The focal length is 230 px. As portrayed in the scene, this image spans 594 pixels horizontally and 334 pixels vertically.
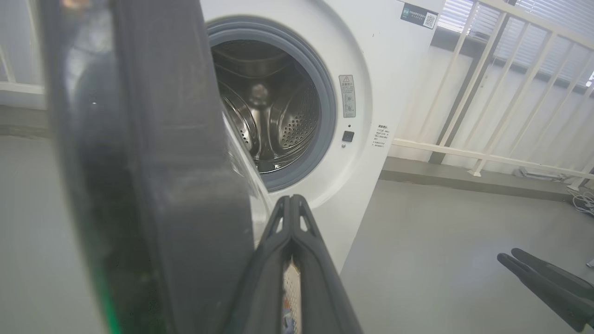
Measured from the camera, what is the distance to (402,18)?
36.4 centimetres

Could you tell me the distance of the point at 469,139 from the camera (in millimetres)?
1437

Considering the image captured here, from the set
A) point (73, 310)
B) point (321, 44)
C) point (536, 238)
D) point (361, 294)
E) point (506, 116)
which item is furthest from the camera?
point (506, 116)

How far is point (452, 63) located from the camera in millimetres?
1239

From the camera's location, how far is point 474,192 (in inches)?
55.70

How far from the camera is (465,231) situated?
1026 mm

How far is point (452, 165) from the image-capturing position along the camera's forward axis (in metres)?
1.618

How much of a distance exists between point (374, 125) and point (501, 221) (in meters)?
1.205

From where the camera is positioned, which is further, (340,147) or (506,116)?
(506,116)

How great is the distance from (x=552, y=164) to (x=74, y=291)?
2500 mm

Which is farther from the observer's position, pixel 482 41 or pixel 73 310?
pixel 482 41

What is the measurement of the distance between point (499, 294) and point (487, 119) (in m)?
1.100

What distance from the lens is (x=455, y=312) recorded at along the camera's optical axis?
64.9cm

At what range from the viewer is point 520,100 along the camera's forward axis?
1283 mm

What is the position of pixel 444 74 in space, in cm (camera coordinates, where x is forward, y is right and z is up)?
(128.0, 84.2, 50.2)

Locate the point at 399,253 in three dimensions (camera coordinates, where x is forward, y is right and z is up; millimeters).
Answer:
(833, 375, -327)

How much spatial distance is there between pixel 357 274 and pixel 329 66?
624mm

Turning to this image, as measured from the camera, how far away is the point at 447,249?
894 mm

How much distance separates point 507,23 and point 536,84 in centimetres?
42.6

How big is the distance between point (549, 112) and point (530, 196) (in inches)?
21.33

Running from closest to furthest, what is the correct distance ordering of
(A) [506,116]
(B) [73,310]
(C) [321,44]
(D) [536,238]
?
(C) [321,44] < (B) [73,310] < (D) [536,238] < (A) [506,116]

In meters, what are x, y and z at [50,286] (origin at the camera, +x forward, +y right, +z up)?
(0.501, -0.569, -0.286)
